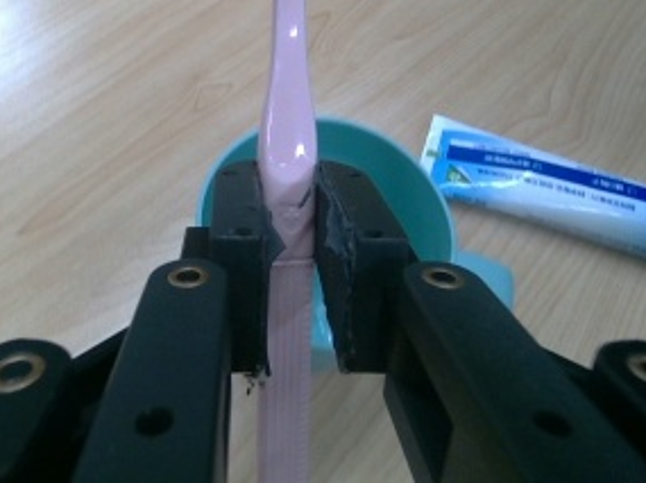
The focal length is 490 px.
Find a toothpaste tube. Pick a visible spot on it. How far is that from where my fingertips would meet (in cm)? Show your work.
Where the fingertips would meet: at (300, 219), depth ≈ 11.2 cm
Toothpaste tube: at (495, 173), depth ≈ 27.8 cm
Ahead = object depth − fingertip depth = 27.8 − 11.2 = 16.6 cm
Right of the fingertips ≈ 12.6 cm
Down from the fingertips ≈ -2.3 cm
Total distance = √(ahead² + right² + down²) = √(16.6² + 12.6² + (-2.3)²) = 21.0 cm
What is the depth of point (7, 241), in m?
0.262
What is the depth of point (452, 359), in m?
0.061
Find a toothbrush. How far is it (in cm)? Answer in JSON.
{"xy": [286, 128], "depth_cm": 11.4}
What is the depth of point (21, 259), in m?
0.257
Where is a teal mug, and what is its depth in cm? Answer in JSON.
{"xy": [354, 148], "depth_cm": 19.3}
